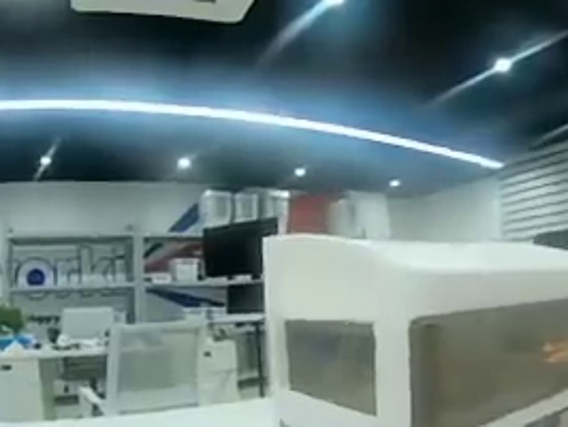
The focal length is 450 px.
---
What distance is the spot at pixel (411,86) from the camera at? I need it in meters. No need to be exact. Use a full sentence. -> The photo places the spot at pixel (411,86) at a depth of 3.7 m.
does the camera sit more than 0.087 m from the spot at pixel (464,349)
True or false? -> true
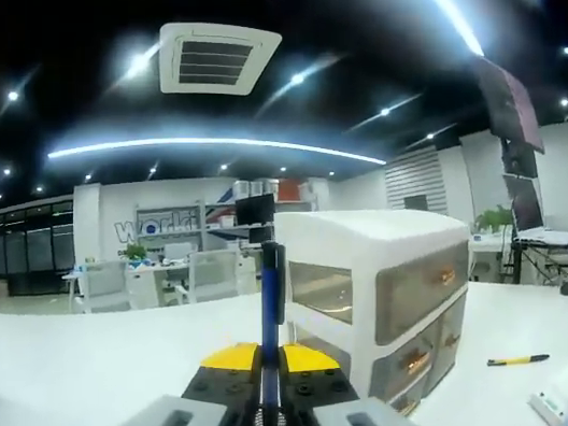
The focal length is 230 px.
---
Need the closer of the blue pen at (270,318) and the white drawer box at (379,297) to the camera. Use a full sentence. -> Of the white drawer box at (379,297) and the blue pen at (270,318), the one nearer the lens is the blue pen.
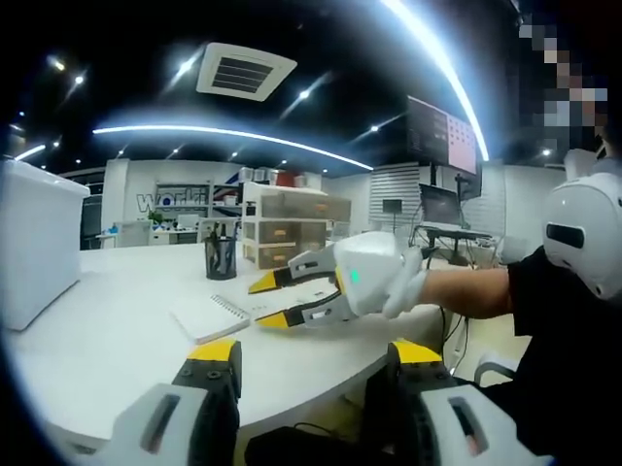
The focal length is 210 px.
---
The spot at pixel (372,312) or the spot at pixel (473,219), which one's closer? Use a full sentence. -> Between the spot at pixel (372,312) and the spot at pixel (473,219), the nearer to the camera turns out to be the spot at pixel (372,312).
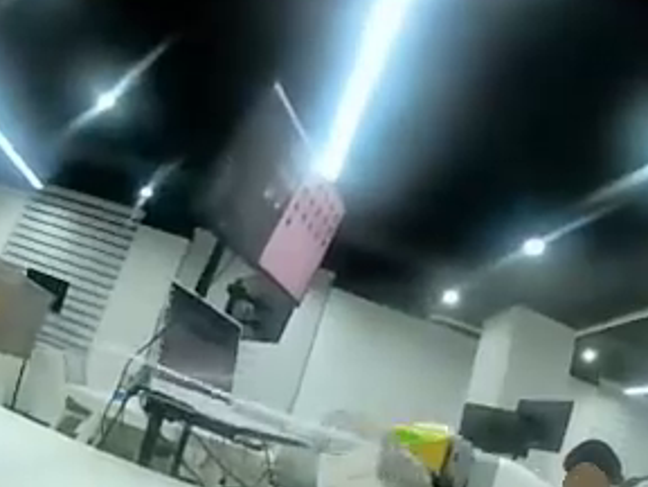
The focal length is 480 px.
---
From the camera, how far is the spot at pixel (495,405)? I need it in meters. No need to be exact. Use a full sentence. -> The spot at pixel (495,405) has a depth from the camera of 3.5 m.
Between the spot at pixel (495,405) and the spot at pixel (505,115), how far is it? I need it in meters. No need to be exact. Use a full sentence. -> Taking depth into account, the spot at pixel (505,115) and the spot at pixel (495,405) are 2.3 m apart.
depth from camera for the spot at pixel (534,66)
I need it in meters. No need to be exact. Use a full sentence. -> Measured from the camera, the spot at pixel (534,66) is 2.2 m away.
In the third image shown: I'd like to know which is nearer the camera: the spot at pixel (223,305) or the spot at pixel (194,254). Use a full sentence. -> Between the spot at pixel (194,254) and the spot at pixel (223,305), the nearer to the camera turns out to be the spot at pixel (223,305).
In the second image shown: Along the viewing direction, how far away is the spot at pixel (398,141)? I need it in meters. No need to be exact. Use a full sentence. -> The spot at pixel (398,141) sits 4.2 m from the camera.
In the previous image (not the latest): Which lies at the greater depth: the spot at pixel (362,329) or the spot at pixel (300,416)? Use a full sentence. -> As for the spot at pixel (362,329) and the spot at pixel (300,416), the farther away is the spot at pixel (362,329).
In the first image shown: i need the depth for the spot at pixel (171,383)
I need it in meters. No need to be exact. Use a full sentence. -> The camera is separated from the spot at pixel (171,383) by 1.8 m.
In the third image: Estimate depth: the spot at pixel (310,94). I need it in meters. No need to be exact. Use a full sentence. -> The depth of the spot at pixel (310,94) is 2.4 m.
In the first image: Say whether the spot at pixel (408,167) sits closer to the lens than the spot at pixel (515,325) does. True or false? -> false
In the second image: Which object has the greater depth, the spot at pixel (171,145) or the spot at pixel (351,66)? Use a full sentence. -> Of the spot at pixel (171,145) and the spot at pixel (351,66), the more distant from the viewpoint is the spot at pixel (171,145).
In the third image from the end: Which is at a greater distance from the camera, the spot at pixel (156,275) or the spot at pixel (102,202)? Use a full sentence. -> Of the spot at pixel (156,275) and the spot at pixel (102,202), the camera is farther from the spot at pixel (102,202).
